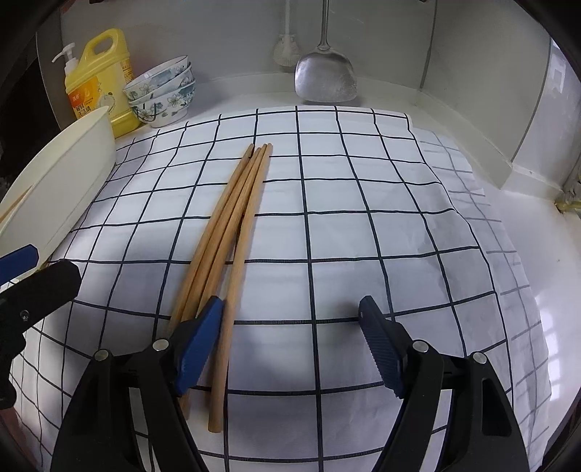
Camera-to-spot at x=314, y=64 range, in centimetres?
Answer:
approximately 23.6 cm
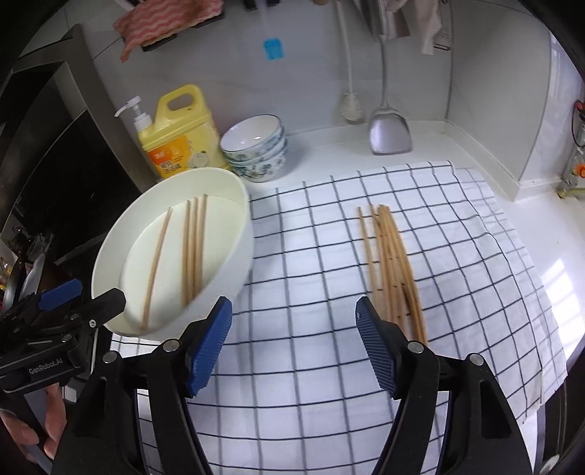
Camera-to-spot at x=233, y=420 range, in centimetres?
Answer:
approximately 18.9 cm
